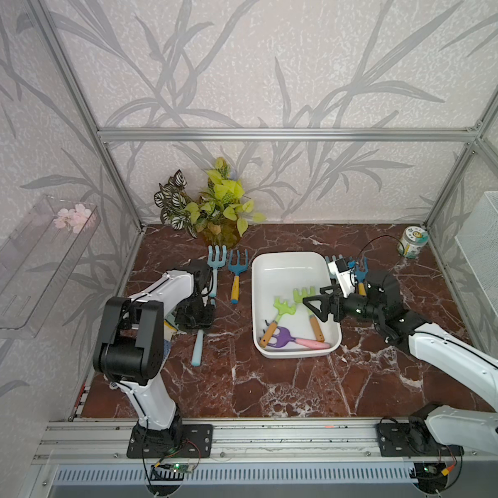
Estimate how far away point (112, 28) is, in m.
0.76
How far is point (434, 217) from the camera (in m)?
1.21
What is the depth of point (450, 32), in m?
0.77
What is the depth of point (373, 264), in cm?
110.1
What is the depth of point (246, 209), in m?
1.00
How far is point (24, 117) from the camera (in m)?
0.71
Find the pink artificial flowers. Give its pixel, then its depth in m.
(79, 218), 0.772 m
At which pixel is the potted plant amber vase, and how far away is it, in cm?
(219, 218), 100.8 cm
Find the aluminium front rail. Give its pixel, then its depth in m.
(76, 442), 0.769 m
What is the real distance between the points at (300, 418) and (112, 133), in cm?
99.0
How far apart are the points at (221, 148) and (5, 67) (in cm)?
54.7
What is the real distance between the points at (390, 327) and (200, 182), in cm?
81.5
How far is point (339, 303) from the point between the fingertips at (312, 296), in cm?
11.0
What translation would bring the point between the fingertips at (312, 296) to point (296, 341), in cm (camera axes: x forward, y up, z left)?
9.4, -14.8, 3.5
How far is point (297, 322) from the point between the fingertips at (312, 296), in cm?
18.7
